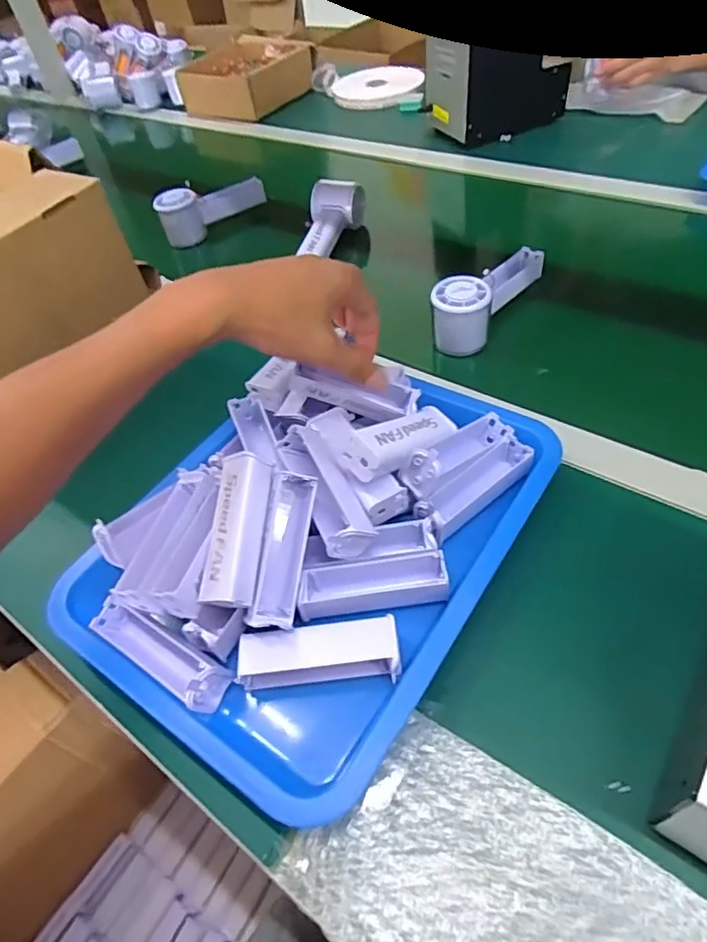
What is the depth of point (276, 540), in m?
0.370
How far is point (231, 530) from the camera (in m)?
0.372
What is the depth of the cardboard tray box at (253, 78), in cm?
116.1
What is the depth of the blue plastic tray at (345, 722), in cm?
40.2
